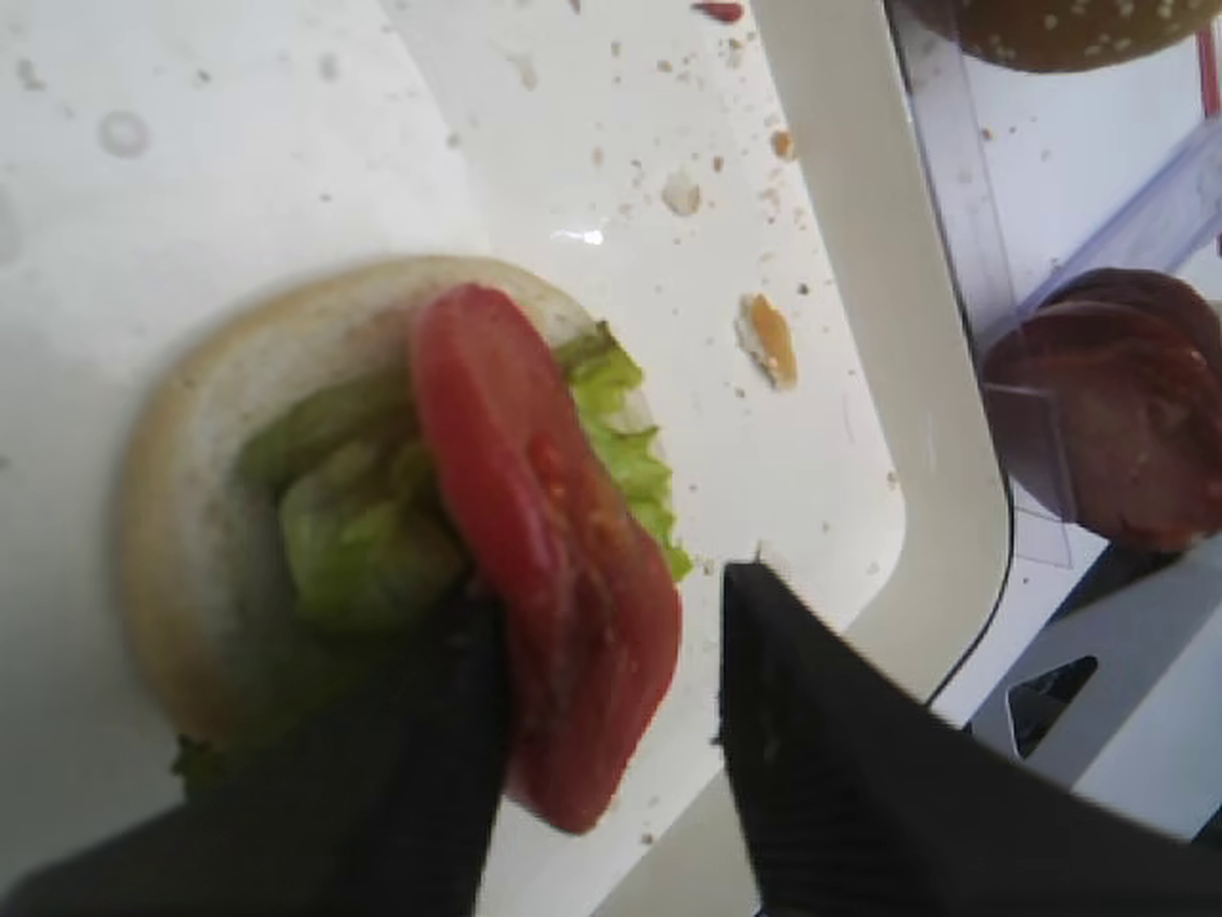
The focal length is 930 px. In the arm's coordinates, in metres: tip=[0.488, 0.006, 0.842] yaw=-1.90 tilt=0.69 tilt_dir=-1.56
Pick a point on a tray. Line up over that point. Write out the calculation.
Tray: pixel (214, 153)
Spot straight below the gripper: (620, 631)
Offset right in the picture: about -0.031 m
Offset up in the picture: about 0.062 m
Picture right, in the arm's axes = (cos(yaw), sin(yaw)) = (cos(-1.90), sin(-1.90)) = (-0.323, -0.946)
Picture up, in the arm's axes = (-sin(yaw), cos(yaw)) = (0.946, -0.323)
Move = offset right * picture right + offset up * picture up = -0.031 * (-0.323, -0.946) + 0.062 * (0.946, -0.323) = (0.069, 0.009) m
Goal = tip + move = (0.488, 0.006) + (0.069, 0.009) = (0.557, 0.015) m
Length of the move = sqrt(0.069^2 + 0.009^2) = 0.070 m
Lined up to begin with (within 0.02 m)? 0.070 >= 0.02, so no
